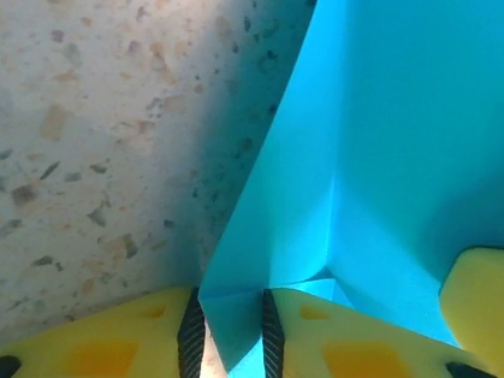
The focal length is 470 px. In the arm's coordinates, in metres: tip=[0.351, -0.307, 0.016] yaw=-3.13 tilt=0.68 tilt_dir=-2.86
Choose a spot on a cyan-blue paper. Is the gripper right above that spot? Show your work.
Cyan-blue paper: at (439, 128)
Spot straight below the gripper: (226, 304)
Gap right in the image ≈ 0.040 m
Gap up in the image ≈ 0.034 m
Image right, in the arm's axes = (cos(yaw), sin(yaw)) = (cos(-3.13), sin(-3.13)) = (-1.000, -0.012)
Image up, in the arm's axes = (-sin(yaw), cos(yaw)) = (0.012, -1.000)
Move = gap right × image right + gap up × image up = 0.040 × (-1.000, -0.012) + 0.034 × (0.012, -1.000) = (-0.040, -0.034) m
Goal = tip + move = (0.351, -0.307) + (-0.040, -0.034) = (0.311, -0.341) m
Distance to move = √((-0.040)² + (-0.034)²) = 0.052 m
Lined up (within 0.02 m)? 0.052 ≥ 0.02, so no
